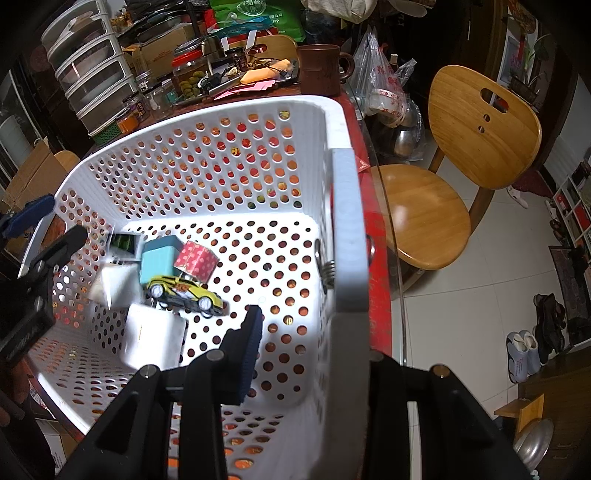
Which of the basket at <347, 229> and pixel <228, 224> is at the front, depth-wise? basket at <347, 229>
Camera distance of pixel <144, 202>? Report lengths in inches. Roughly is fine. 9
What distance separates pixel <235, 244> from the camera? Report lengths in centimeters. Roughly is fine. 22
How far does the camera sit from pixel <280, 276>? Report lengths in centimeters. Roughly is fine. 20
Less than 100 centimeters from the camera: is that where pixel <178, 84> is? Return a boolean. true
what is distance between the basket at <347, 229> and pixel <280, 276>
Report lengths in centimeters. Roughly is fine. 13
